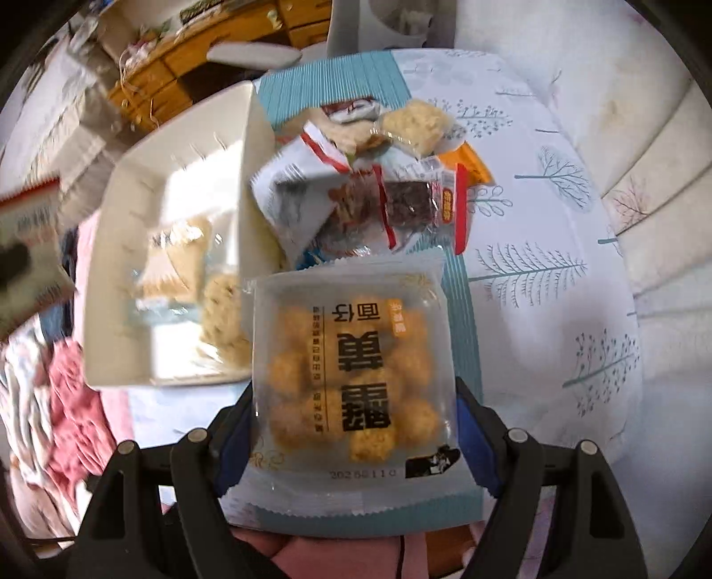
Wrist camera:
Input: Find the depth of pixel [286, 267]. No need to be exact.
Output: 9 in
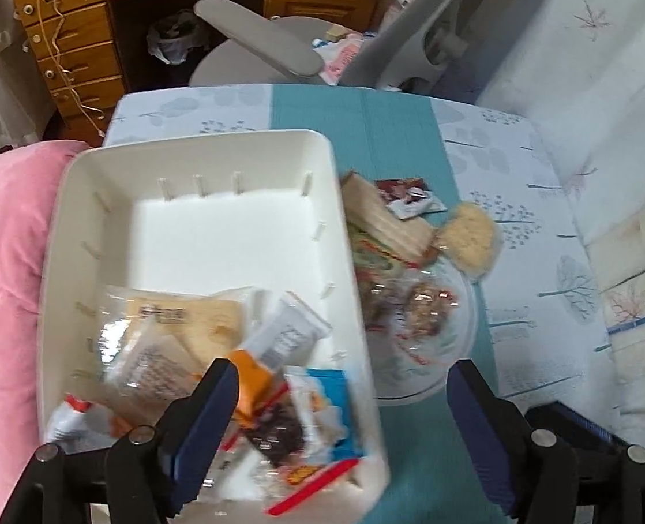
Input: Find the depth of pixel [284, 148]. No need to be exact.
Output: 12 in
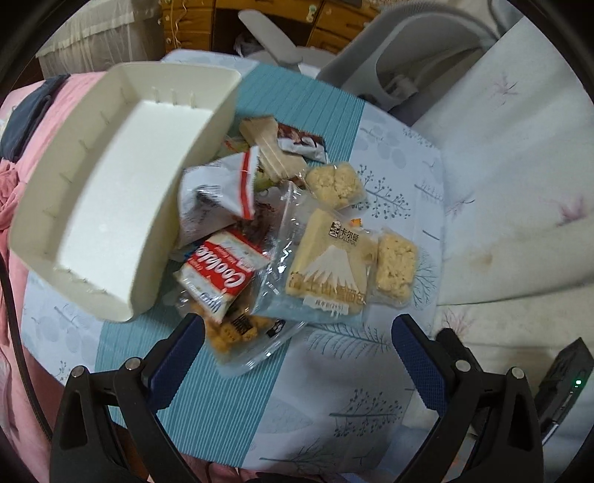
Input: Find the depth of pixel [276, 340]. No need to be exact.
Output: 9 in
